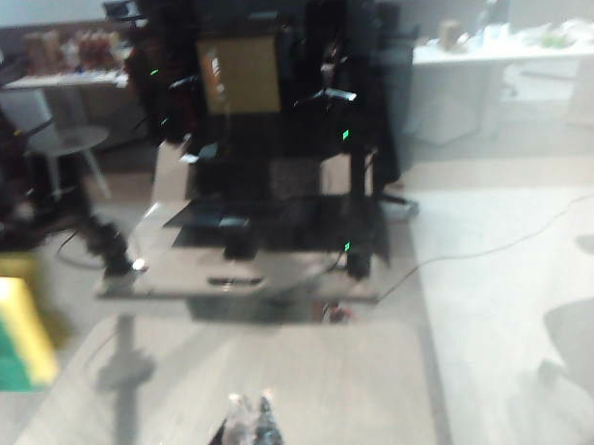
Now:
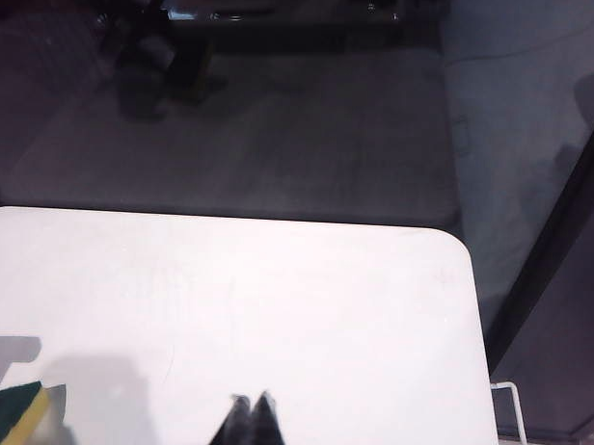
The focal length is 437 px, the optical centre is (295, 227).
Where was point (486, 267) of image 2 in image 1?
out of view
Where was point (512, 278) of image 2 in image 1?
out of view
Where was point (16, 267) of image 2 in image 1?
out of view
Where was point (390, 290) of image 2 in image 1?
out of view
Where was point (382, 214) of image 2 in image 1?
out of view
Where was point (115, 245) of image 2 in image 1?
out of view
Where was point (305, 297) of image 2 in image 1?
out of view
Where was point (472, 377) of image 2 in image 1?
out of view
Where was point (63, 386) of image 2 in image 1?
out of view
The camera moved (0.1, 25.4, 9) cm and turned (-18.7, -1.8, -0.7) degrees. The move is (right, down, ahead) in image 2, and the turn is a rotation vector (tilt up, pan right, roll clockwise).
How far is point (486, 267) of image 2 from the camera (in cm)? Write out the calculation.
In image 1: out of view, so can't triangulate
Depth ≈ 65.5 cm
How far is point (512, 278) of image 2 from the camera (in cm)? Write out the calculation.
In image 1: out of view, so can't triangulate
Depth ≈ 66.7 cm
